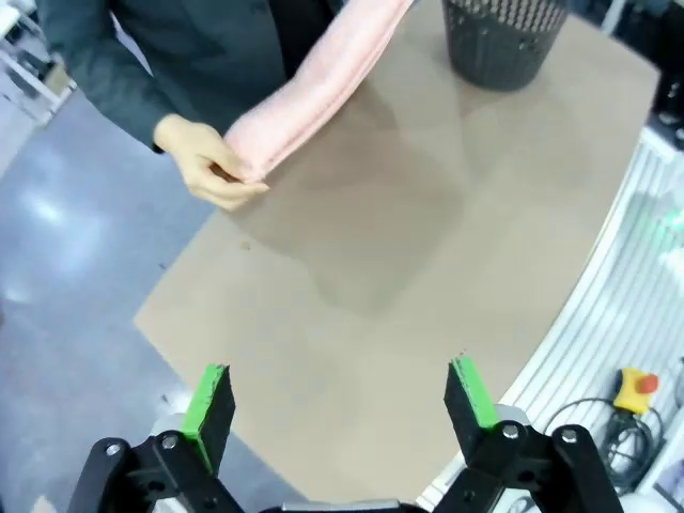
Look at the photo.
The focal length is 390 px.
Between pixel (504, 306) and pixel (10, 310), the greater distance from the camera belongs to pixel (10, 310).
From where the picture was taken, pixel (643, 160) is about 741 mm away.
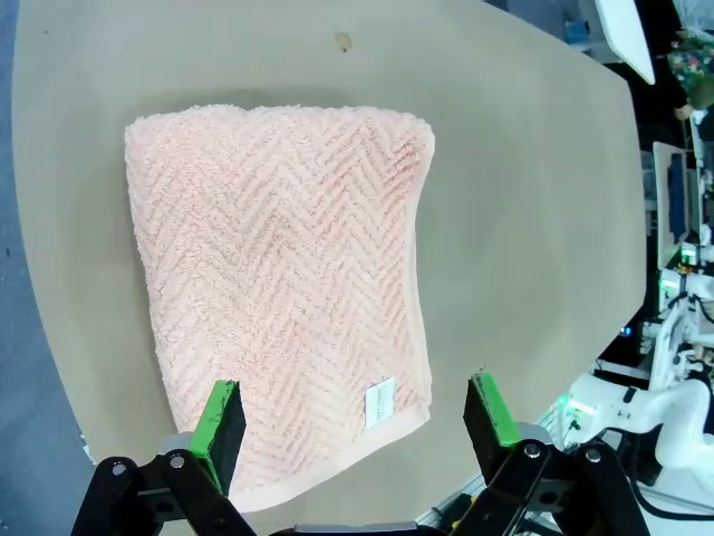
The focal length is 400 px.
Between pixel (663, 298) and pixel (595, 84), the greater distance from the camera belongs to pixel (663, 298).
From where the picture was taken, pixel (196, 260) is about 218 mm away.
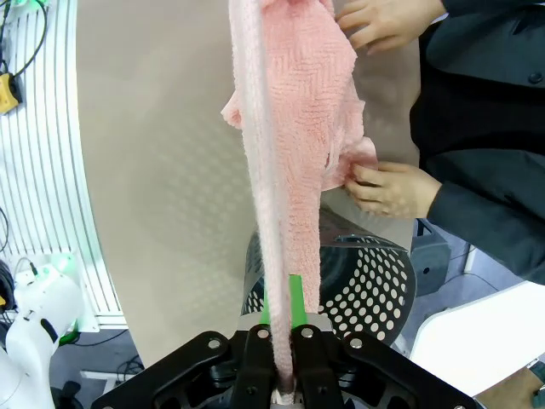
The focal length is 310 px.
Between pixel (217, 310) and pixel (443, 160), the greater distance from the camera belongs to pixel (217, 310).
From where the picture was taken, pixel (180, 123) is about 454 mm away.
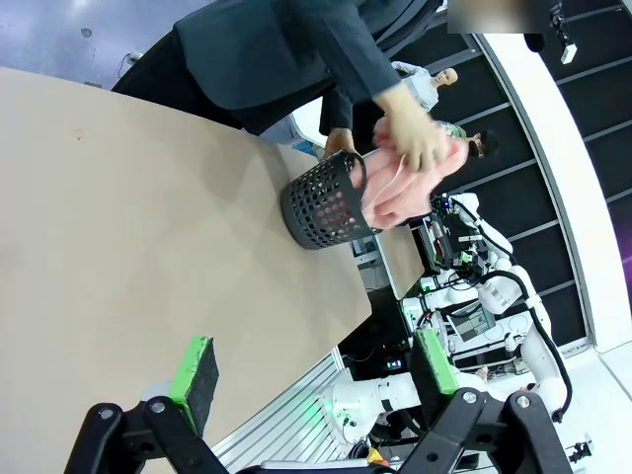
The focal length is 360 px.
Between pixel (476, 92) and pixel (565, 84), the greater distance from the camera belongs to pixel (476, 92).
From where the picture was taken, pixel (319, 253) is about 1018 mm away.
